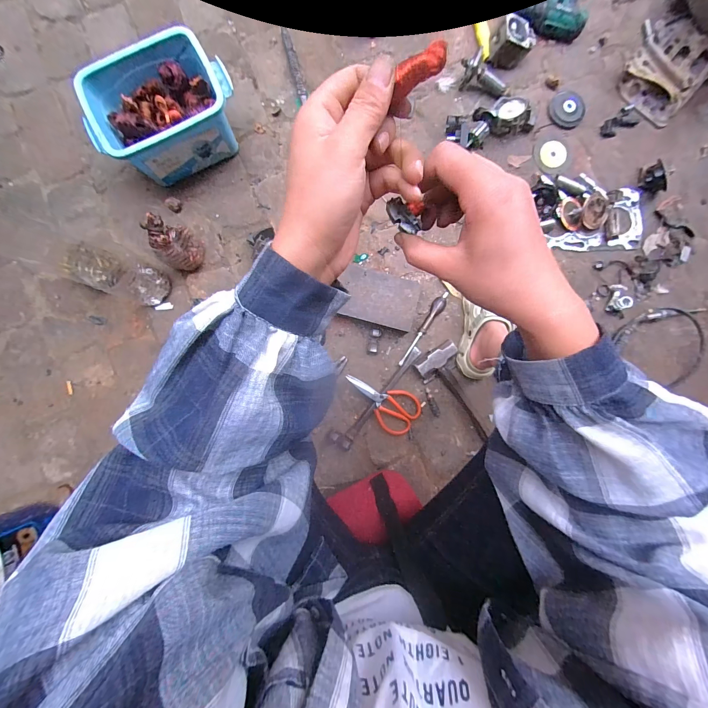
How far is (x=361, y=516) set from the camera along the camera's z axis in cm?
55.7

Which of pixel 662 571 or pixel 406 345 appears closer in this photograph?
pixel 662 571

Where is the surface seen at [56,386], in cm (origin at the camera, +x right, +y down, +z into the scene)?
(-72.4, 7.9, 75.4)

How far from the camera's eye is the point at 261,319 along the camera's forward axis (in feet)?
0.645

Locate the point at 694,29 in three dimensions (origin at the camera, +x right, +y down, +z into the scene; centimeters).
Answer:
(77.9, -74.3, 71.0)

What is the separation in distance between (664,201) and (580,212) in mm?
207

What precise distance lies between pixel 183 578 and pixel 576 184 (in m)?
1.003

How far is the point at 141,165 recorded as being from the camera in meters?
0.682

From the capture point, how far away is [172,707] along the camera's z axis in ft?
0.465

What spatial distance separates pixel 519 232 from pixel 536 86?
2.920 ft

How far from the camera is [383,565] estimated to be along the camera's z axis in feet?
1.411

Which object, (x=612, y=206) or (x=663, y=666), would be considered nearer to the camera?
(x=663, y=666)

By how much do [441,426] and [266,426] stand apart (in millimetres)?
637

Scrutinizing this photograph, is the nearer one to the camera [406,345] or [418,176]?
[418,176]

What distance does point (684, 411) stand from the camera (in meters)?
0.204

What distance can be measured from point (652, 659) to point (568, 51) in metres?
1.152

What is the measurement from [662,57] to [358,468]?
1.202 metres

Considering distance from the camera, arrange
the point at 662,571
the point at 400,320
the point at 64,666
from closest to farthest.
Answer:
the point at 64,666 < the point at 662,571 < the point at 400,320

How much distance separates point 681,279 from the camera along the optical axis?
2.470ft

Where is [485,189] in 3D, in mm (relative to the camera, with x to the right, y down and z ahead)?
(80, -101, 190)

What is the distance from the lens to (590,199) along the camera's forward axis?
732mm

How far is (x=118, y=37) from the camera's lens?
772mm

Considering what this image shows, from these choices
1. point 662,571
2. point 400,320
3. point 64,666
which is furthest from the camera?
point 400,320
